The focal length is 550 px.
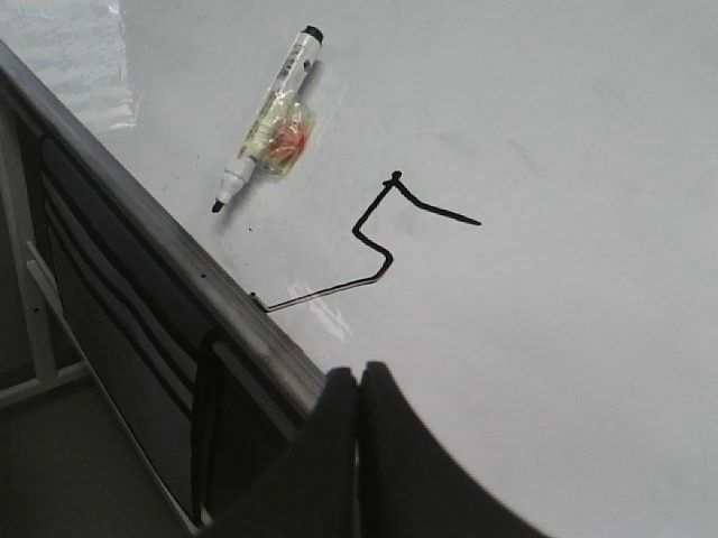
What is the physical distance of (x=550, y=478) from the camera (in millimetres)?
229

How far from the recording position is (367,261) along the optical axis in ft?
0.973

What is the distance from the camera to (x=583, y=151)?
26.6cm

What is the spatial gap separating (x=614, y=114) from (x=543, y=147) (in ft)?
0.114

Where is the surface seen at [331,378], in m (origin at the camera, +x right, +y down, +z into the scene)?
(-0.006, 0.023, 0.105)

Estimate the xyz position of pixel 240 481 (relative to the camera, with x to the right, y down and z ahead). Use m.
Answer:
(-0.113, 0.205, 0.506)

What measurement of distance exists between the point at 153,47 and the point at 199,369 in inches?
10.67

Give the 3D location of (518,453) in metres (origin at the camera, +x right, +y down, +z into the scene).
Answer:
(0.067, 0.084, 0.237)

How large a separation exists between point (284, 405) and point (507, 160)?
173 millimetres

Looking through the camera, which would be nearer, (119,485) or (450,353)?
(450,353)

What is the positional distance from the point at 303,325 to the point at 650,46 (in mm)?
225

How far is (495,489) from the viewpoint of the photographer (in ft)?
0.770

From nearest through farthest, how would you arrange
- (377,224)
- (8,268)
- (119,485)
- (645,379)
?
1. (645,379)
2. (377,224)
3. (8,268)
4. (119,485)

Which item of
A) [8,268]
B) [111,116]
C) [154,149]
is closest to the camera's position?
[154,149]

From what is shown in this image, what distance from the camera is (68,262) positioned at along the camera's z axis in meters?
0.695

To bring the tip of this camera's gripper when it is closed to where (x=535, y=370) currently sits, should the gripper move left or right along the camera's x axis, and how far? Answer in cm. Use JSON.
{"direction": "right", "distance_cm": 7.5}

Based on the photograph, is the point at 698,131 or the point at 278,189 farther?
the point at 278,189

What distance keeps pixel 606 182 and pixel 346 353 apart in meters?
0.151

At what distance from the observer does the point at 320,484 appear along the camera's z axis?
0.234ft

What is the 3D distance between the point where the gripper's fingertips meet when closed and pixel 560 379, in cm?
14.8

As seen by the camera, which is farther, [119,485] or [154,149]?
[119,485]

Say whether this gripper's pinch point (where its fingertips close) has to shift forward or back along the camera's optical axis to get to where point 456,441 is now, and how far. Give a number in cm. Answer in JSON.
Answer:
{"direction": "forward", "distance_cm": 13.3}

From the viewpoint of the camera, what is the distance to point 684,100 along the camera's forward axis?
0.836 ft

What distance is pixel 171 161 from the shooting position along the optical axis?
0.392m

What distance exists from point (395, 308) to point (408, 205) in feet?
0.188

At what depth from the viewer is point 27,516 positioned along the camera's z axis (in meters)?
1.065

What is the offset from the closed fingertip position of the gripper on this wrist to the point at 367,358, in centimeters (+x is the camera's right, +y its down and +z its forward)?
(0.1, 2.0, 16.3)
